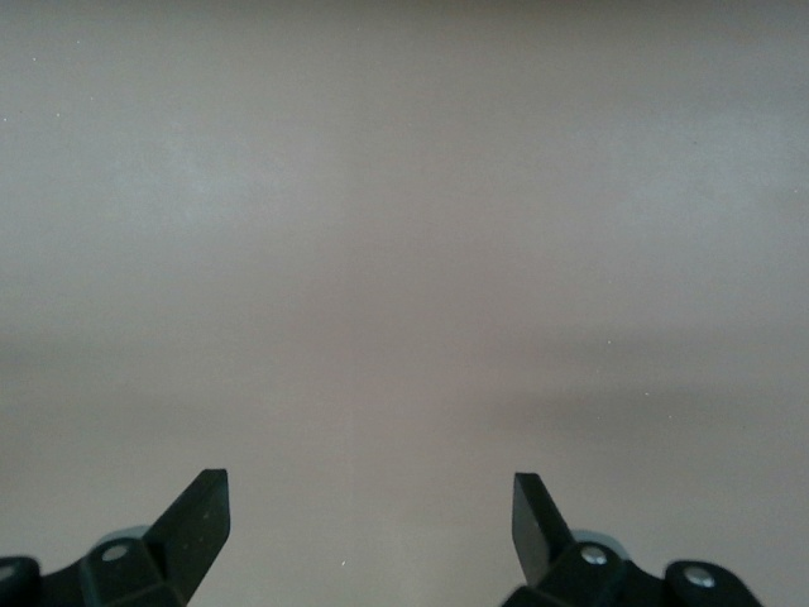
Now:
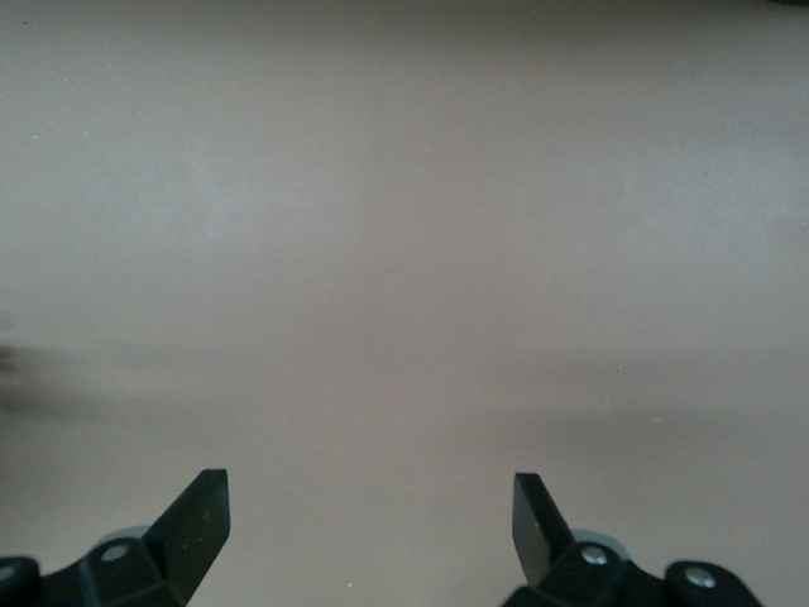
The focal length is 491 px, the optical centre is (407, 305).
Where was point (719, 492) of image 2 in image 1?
[709, 464]
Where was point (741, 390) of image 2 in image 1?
[731, 362]
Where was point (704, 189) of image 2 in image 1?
[693, 158]
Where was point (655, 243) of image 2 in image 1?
[643, 215]
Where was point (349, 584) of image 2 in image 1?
[342, 563]
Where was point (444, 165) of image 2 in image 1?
[426, 139]
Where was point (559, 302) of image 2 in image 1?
[546, 278]
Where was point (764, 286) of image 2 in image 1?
[754, 257]
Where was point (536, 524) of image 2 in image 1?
on the gripper
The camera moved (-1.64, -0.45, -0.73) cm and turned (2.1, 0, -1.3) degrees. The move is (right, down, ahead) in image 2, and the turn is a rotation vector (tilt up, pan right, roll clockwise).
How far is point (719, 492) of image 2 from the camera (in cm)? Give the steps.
In image 1: (709, 464)
Lens distortion: small
Corrected for the turn = (709, 464) rotated by (-2.1, 0, 1.3) degrees = (709, 491)
Disparity in x = 709 - 719 = -10 px
Pixels from centre = 709 - 407 = 302 px
Depth = (focal length * move right - pixels from centre * move ahead) / disparity = (491 * (-1.64) - 302 * (-0.73)) / (-10) = (-805.24 - (-220.46)) / (-10) = -584.78 / (-10) = 58.5 cm
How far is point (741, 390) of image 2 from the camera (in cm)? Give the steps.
In image 1: (731, 362)
Lens distortion: small
Corrected for the turn = (731, 362) rotated by (-2.1, 0, 1.3) degrees = (731, 388)
Disparity in x = 731 - 741 = -10 px
Pixels from centre = 731 - 407 = 324 px
Depth = (focal length * move right - pixels from centre * move ahead) / disparity = (491 * (-1.64) - 324 * (-0.73)) / (-10) = (-805.24 - (-236.52)) / (-10) = -568.72 / (-10) = 56.9 cm
